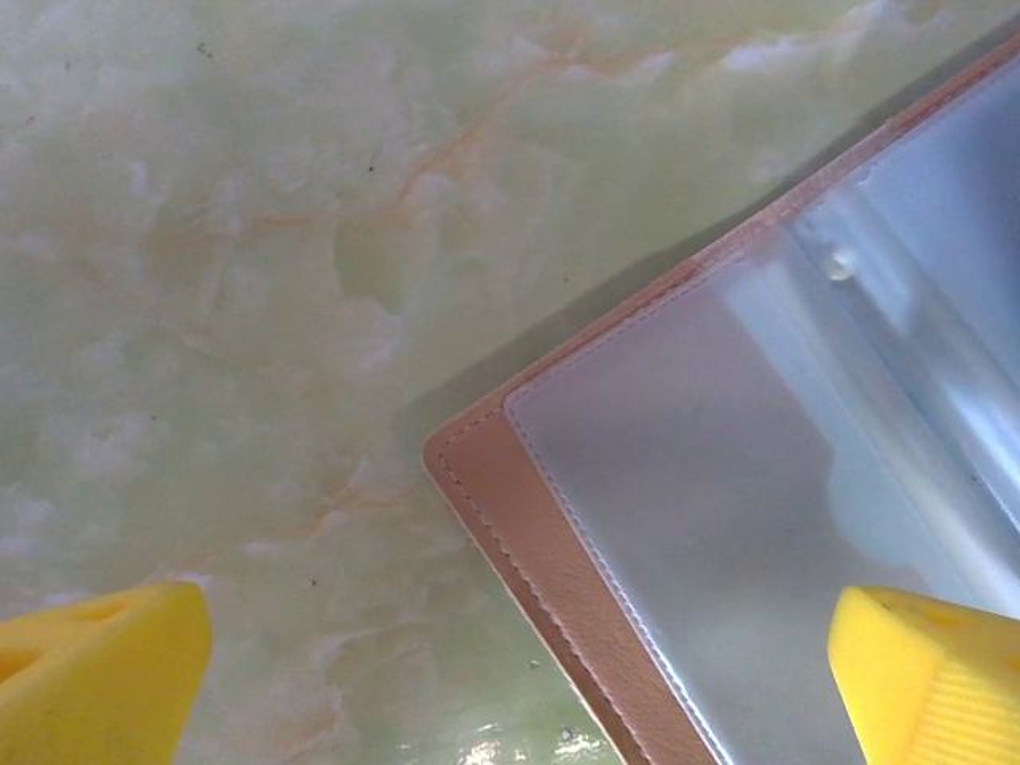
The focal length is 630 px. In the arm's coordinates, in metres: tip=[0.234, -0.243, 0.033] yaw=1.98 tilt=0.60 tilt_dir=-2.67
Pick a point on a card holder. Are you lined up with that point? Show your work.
Card holder: at (784, 431)
Where the gripper would land, going straight down: (522, 553)
Gap right in the picture ≈ 0.047 m
Gap up in the picture ≈ 0.023 m
Picture right, in the arm's axes = (cos(yaw), sin(yaw)) = (cos(1.98), sin(1.98)) = (-0.398, 0.917)
Picture up, in the arm's axes = (-sin(yaw), cos(yaw)) = (-0.917, -0.398)
Move = gap right · picture right + gap up · picture up = 0.047 · (-0.398, 0.917) + 0.023 · (-0.917, -0.398) = (-0.040, 0.034) m
Target = tip + move = (0.234, -0.243) + (-0.040, 0.034) = (0.194, -0.209) m
Length of the move = √((-0.040)² + 0.034²) = 0.052 m
Lined up (within 0.02 m)? 0.052 ≥ 0.02, so no
